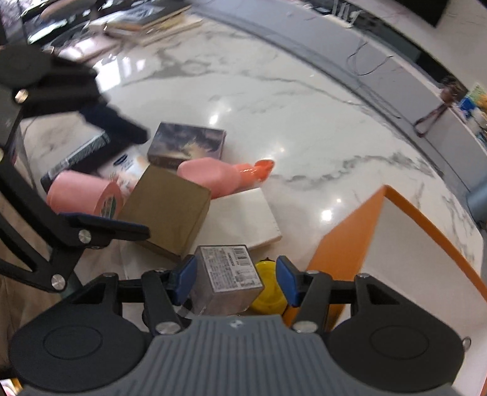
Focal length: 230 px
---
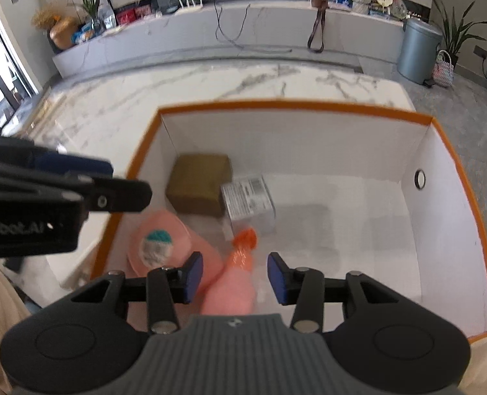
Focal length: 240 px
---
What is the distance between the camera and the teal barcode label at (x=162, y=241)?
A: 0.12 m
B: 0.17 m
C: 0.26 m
B
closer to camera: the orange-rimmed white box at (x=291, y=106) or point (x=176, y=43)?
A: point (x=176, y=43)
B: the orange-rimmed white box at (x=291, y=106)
B
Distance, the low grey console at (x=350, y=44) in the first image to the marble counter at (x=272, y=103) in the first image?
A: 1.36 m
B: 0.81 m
A
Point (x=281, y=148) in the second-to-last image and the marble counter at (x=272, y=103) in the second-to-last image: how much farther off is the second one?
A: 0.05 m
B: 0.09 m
A
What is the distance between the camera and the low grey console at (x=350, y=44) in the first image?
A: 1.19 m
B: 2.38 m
A
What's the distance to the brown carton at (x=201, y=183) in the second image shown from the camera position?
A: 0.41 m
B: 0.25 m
B
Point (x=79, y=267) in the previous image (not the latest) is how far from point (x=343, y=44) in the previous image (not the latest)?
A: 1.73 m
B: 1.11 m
A
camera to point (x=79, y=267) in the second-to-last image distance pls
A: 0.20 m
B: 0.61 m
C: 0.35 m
A
